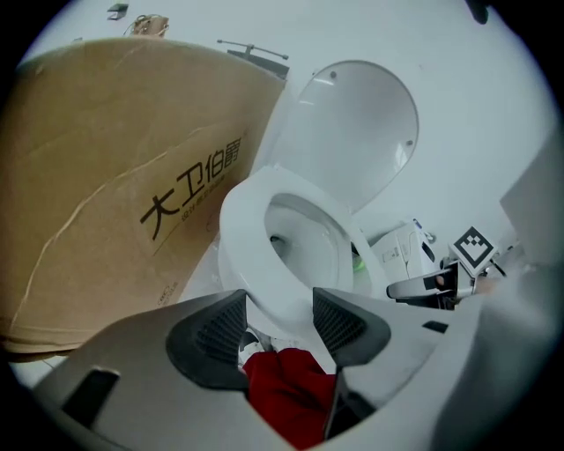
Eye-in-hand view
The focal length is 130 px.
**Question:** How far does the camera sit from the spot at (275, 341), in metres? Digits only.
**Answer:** 0.451

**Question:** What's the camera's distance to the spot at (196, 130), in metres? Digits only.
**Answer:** 0.170

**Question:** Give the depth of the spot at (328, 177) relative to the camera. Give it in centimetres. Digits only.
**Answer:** 38.6

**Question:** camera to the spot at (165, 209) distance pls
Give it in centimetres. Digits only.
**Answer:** 18.9

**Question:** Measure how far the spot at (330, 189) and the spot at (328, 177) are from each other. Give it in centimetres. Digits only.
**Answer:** 4.4

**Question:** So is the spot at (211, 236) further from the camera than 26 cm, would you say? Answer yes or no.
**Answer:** Yes.

